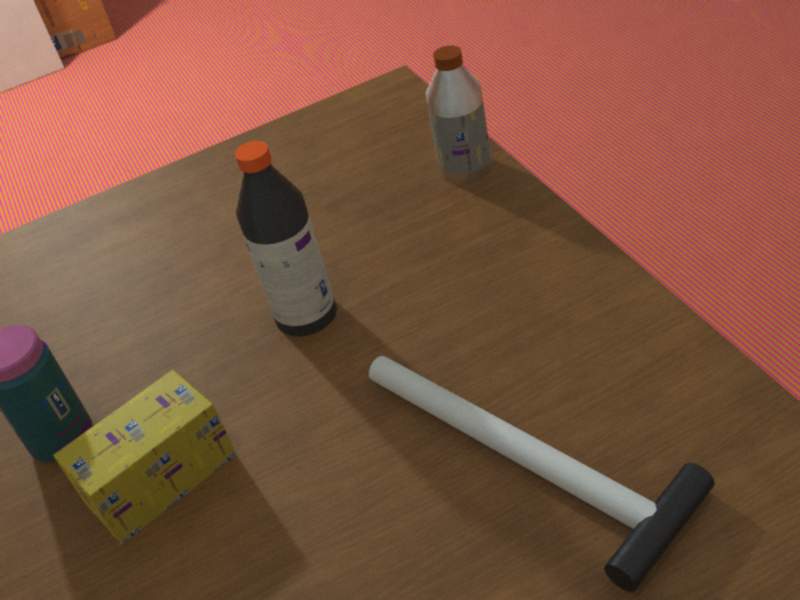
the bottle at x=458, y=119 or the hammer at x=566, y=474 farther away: the bottle
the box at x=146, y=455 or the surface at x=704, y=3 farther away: the surface at x=704, y=3
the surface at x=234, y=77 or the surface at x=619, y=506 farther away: the surface at x=234, y=77
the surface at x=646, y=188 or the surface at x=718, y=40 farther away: the surface at x=718, y=40
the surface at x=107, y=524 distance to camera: 81 cm
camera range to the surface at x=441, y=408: 85 cm
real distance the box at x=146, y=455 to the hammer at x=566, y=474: 34 cm
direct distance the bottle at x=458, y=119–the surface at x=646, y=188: 111 cm
